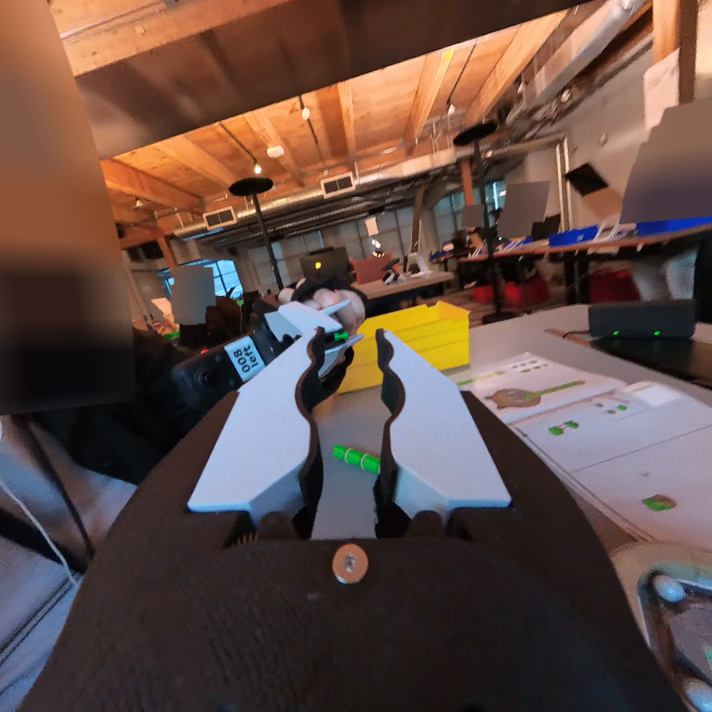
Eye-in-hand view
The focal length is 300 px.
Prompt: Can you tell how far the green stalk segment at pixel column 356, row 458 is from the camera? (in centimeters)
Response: 34.9 centimeters.

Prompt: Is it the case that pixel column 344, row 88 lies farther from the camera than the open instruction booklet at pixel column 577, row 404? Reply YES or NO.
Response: YES.

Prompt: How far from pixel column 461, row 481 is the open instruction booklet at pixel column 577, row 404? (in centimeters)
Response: 35.7 centimeters.

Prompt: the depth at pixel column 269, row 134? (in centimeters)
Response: 423.5 centimeters.

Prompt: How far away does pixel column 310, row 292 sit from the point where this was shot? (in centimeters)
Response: 25.0 centimeters.

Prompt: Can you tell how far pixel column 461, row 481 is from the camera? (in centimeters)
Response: 6.7 centimeters.

